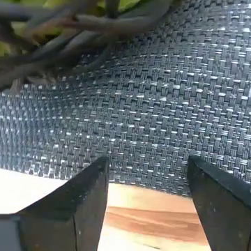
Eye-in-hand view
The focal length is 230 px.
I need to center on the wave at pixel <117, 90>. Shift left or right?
Going by the photo, left.
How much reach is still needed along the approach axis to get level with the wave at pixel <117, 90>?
Roughly 2.5 centimeters ahead of the tips.
